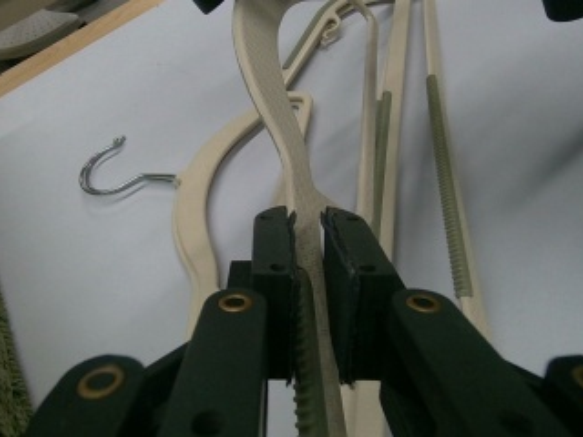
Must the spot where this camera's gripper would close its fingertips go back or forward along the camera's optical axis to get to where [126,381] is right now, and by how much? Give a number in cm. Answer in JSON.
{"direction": "back", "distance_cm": 6.0}

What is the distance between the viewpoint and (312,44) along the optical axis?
303 millimetres

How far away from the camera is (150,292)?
0.697ft

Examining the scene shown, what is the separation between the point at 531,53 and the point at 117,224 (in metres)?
0.29

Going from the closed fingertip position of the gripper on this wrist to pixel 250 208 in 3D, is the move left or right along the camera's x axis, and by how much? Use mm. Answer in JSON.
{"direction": "left", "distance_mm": 27}

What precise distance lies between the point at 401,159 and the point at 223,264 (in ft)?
0.39

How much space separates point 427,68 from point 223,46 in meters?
0.17

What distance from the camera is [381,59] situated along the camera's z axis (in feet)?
0.93

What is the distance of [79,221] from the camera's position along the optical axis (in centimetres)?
25.1

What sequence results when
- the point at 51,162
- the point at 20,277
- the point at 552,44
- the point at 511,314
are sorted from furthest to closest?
the point at 51,162
the point at 552,44
the point at 20,277
the point at 511,314

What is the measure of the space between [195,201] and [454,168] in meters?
0.15

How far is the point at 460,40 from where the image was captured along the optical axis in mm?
282

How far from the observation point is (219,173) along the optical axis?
0.826ft

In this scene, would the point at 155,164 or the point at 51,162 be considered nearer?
the point at 155,164

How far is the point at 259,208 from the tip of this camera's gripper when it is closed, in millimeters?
120

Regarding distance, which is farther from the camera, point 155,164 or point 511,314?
point 155,164

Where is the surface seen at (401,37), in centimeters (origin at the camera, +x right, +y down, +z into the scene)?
(8.0, -13.2, 29.3)

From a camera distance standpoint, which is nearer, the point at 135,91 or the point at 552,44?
the point at 552,44

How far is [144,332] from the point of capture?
200 millimetres

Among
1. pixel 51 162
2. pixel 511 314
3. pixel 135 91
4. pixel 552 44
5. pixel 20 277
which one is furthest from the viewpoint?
pixel 135 91

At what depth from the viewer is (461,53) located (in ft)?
0.90

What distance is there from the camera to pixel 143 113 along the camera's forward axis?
0.987 ft

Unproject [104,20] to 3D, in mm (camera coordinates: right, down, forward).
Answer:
(-217, -229, 443)

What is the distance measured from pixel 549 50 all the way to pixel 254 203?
0.695 feet

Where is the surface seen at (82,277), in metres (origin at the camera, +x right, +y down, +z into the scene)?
(-0.124, 0.035, 0.226)

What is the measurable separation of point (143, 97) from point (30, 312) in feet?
0.60

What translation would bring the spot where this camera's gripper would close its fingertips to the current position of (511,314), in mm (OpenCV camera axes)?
(92, 34, 63)
